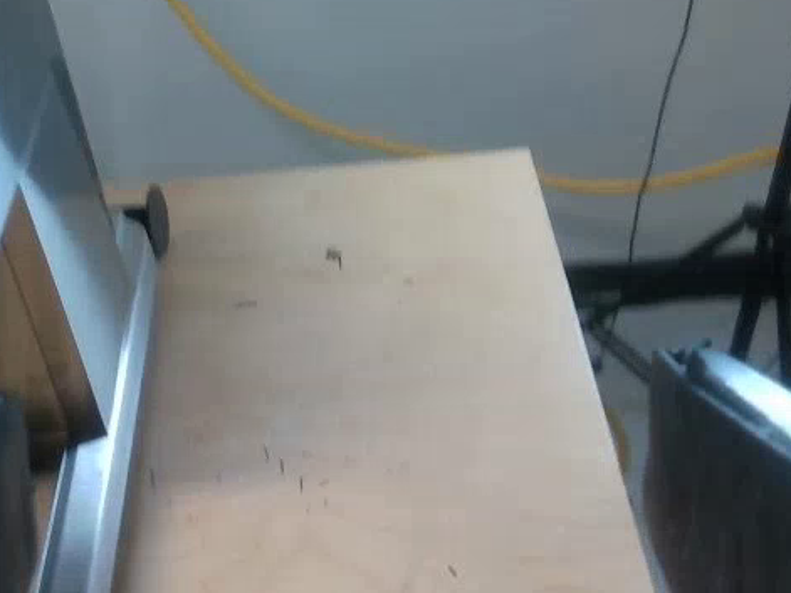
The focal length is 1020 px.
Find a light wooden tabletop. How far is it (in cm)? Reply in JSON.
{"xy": [353, 375], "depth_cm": 64.8}
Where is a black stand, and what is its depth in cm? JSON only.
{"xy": [790, 207], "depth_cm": 116.5}
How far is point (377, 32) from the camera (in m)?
1.218
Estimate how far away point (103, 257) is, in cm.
60.3
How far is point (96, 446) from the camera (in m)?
0.562
